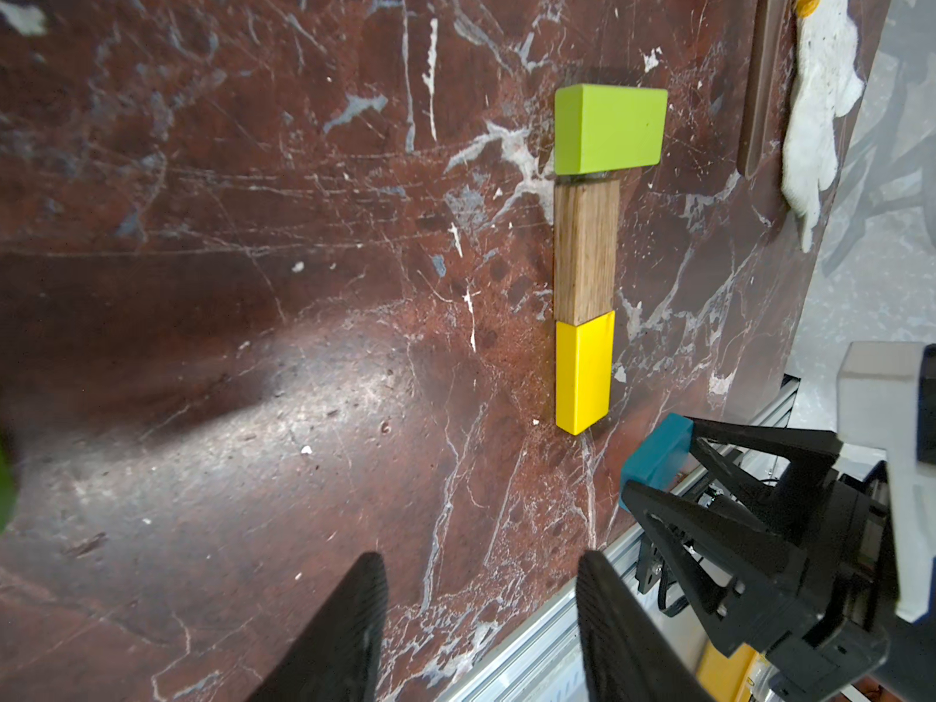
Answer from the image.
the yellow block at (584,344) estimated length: 2.3 inches
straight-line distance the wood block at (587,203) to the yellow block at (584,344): 2.5 inches
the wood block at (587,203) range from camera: 6.7 inches
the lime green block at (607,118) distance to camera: 6.4 inches
